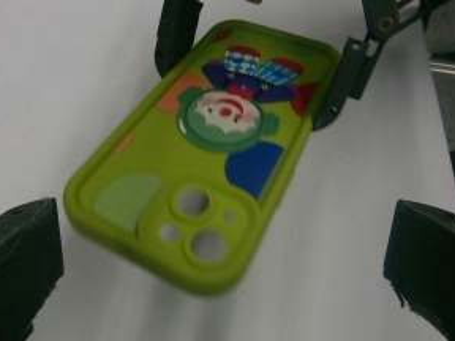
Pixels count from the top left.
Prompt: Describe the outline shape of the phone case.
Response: It is a rectangle with rounded corners.

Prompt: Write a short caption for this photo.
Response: Green cartoon phone case near black grippers

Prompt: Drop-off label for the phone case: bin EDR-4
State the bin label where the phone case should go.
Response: The phone case should go in bin EDR-4.

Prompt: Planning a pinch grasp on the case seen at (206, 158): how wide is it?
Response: 7.5 centimeters

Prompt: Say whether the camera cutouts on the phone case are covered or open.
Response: Open

